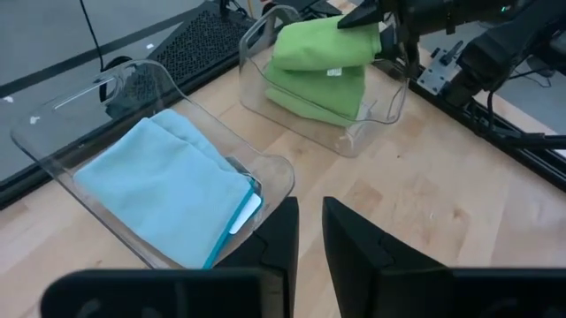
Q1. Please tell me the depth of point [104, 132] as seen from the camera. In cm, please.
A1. I'd estimate 38.0cm.

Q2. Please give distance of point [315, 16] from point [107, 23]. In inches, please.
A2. Around 68.5in, point to point.

